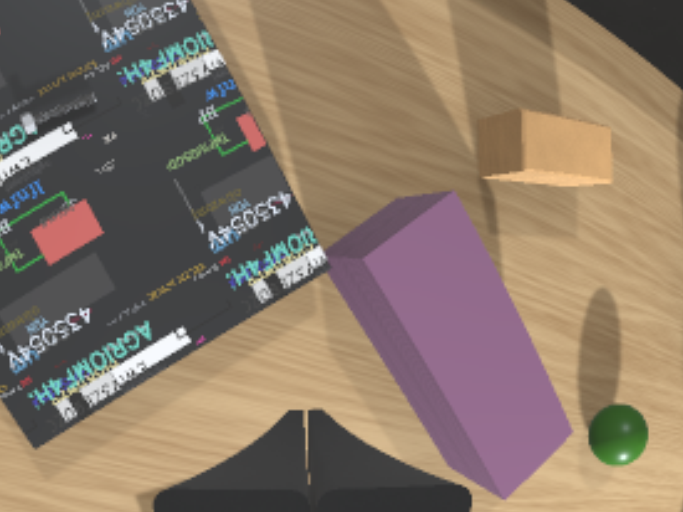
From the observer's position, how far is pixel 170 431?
0.899 ft

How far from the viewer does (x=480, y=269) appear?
27.3 centimetres

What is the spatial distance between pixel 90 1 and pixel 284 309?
0.173 metres

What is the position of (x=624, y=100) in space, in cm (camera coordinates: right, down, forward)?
(20.2, -11.5, 38.9)

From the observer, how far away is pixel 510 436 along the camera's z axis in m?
0.284

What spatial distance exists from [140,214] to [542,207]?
240 millimetres

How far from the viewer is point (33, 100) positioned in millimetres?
222

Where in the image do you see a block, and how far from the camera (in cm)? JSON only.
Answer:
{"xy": [450, 339], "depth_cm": 26.8}

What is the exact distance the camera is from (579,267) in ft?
1.221

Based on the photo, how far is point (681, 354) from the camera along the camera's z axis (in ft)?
1.385

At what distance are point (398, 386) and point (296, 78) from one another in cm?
17.2

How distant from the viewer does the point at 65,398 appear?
0.228 metres

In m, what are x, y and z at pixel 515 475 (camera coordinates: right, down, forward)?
(0.091, 0.111, 0.287)

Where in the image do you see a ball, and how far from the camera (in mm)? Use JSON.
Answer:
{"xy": [617, 433], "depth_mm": 347}

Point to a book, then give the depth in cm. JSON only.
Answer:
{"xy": [98, 187], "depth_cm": 23.3}

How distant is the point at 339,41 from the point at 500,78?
0.343 ft

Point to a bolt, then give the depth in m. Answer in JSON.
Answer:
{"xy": [53, 113], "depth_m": 0.220}

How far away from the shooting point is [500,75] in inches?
13.59
